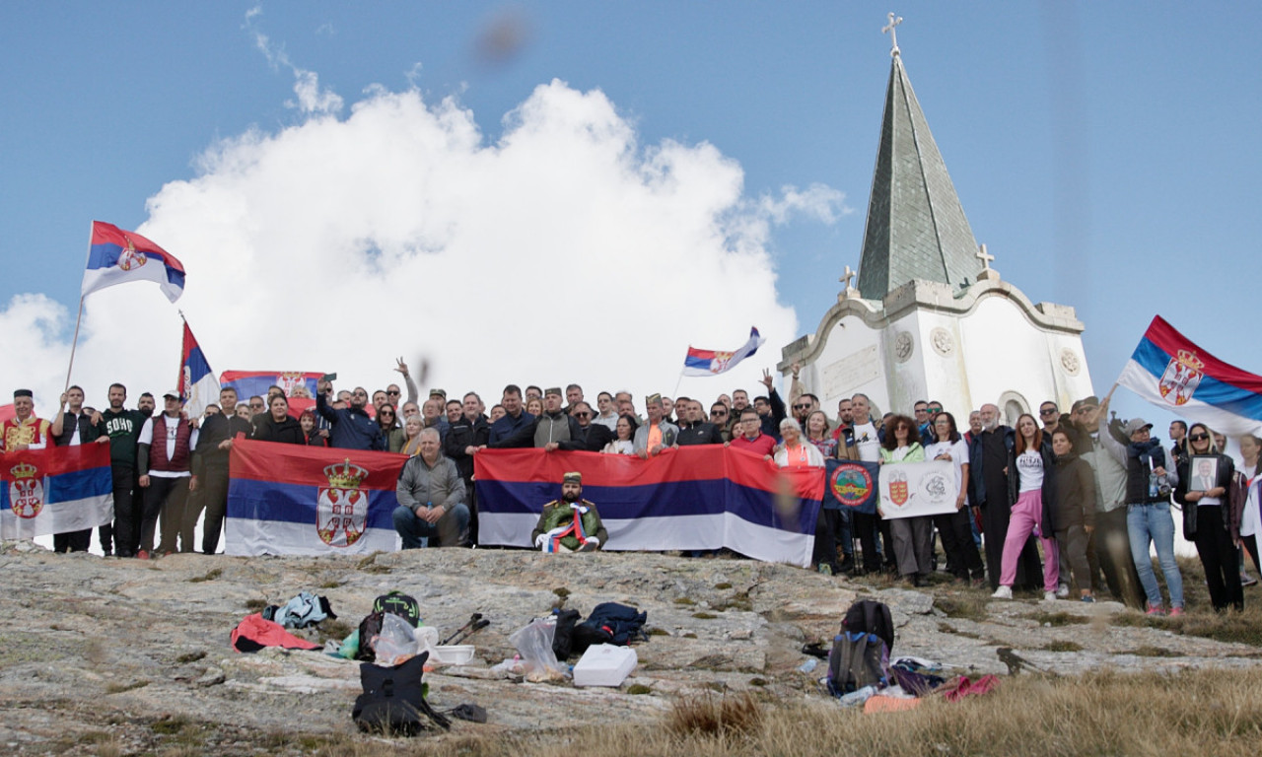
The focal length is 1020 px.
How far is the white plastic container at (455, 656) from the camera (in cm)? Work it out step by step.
Endpoints: (430, 655), (474, 655)
Real size ≈ 30.2 cm
Size in the image = 474 - 430 = 44 px
Distance from the camera = focal length × real size / size in the image = 1020 × 30.2 / 44 = 700.1 cm
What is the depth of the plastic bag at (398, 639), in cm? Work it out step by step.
Endpoints: (386, 612), (386, 667)
Real size ≈ 35.3 cm
Size in the image = 667 - 612 = 55 px
Distance from the camera = focal length × real size / size in the image = 1020 × 35.3 / 55 = 654.7 cm
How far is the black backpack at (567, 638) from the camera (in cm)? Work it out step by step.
Endpoints: (566, 609), (564, 661)
Real size ≈ 35.9 cm
Size in the image = √((566 - 564)² + (661 - 609)²) = 52 px
Distance from the camera = focal length × real size / size in the image = 1020 × 35.9 / 52 = 704.2 cm
